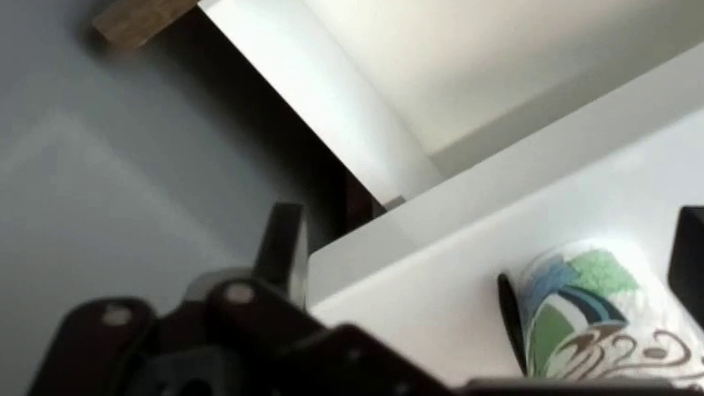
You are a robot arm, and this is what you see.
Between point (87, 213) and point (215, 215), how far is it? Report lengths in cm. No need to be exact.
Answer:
7 cm.
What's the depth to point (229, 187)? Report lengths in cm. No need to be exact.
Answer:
34 cm.
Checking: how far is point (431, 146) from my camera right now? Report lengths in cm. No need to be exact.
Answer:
45 cm.
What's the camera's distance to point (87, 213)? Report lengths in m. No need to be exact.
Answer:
0.26 m.
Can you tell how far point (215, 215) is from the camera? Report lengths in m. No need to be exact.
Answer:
0.33 m.
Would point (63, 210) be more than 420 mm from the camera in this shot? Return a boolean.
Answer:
False
